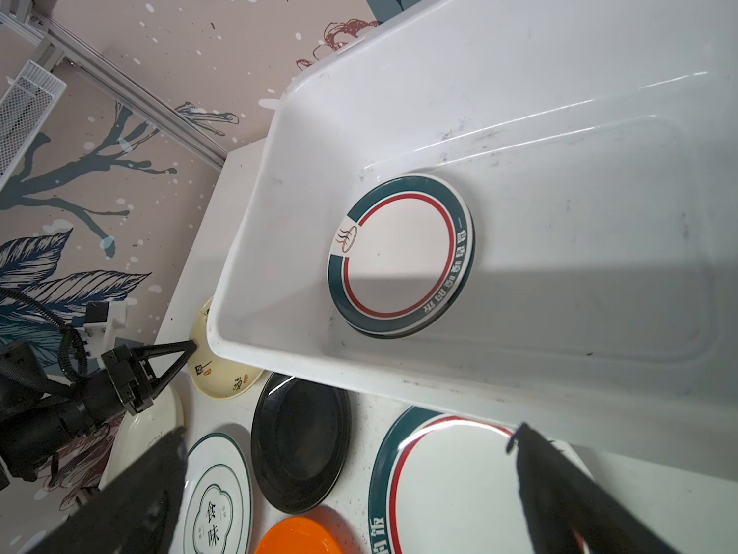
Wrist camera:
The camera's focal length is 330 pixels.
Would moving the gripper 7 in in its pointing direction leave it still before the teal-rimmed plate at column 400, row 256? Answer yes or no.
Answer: yes
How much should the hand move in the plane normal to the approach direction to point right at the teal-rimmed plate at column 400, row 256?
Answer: right by 2.3 in, down by 3.2 in
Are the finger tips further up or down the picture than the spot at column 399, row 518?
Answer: up
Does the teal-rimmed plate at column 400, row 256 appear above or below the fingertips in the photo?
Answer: above
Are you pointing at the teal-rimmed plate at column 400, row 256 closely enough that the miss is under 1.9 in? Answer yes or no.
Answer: no
